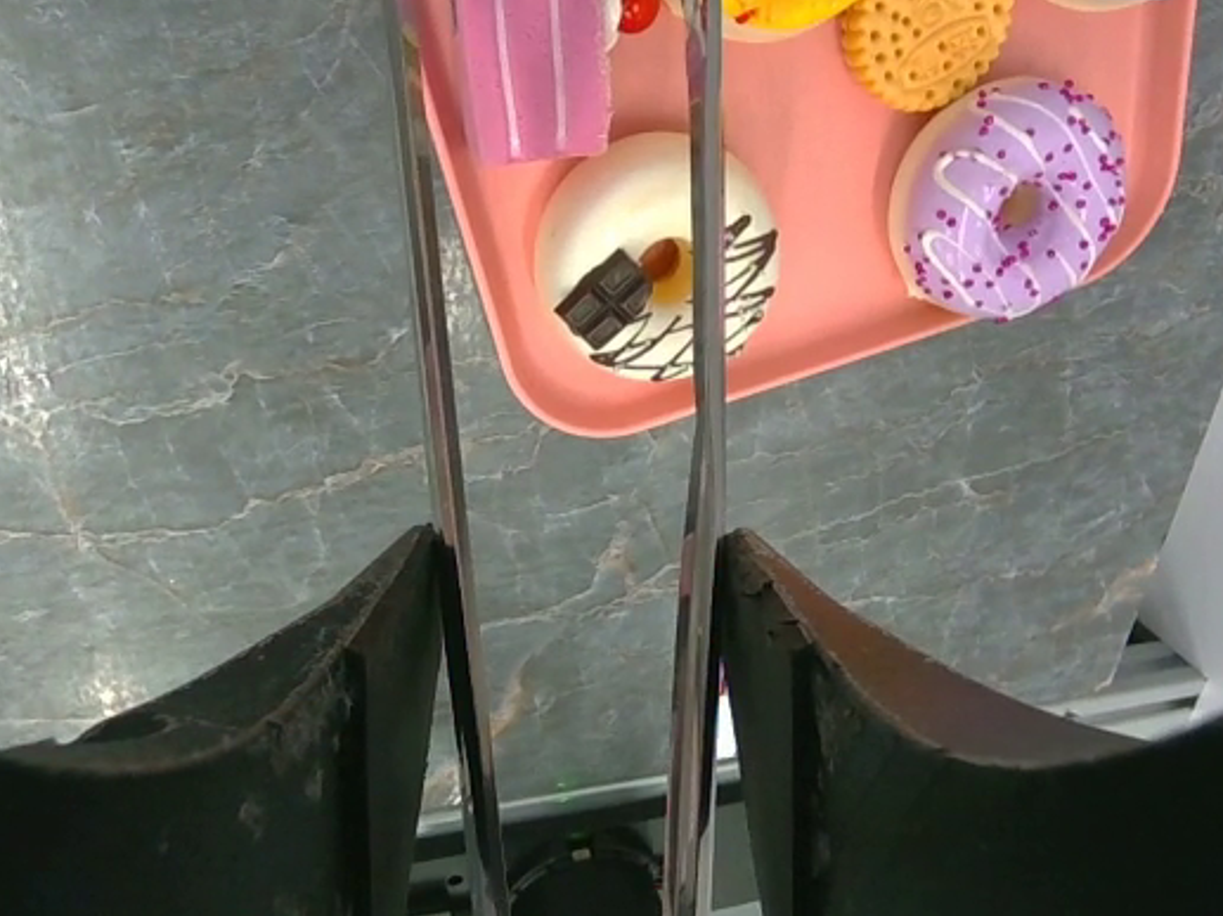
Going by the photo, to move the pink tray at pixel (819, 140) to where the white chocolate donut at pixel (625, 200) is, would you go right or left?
Left
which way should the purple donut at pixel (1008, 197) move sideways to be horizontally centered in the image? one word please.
Left
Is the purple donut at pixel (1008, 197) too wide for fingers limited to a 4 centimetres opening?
Yes
